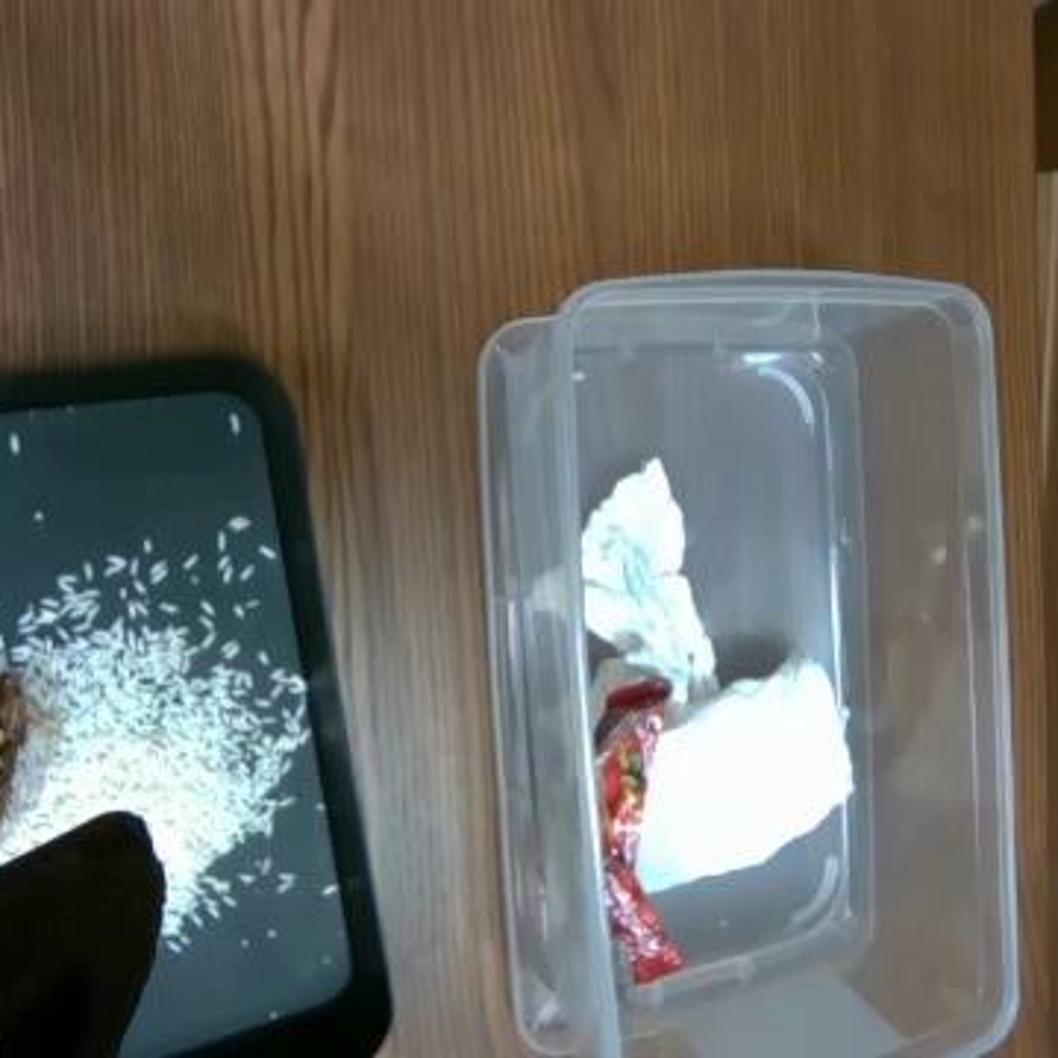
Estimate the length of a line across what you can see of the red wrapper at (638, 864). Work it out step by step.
Actual span: about 12.7 cm
Edges: (631, 686), (644, 983)
Apparent span = sqrt((644 - 631)^2 + (983 - 686)^2) = 297 px
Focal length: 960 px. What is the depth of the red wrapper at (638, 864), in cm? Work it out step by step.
Depth = focal length * actual span / apparent span = 960 * 12.7 / 297 = 41.1 cm
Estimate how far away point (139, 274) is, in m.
0.353
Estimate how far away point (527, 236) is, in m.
0.413
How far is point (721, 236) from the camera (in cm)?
45.1
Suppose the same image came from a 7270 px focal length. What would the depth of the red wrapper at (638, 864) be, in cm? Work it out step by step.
Depth = focal length * actual span / apparent span = 7270 * 12.7 / 297 = 310.9 cm
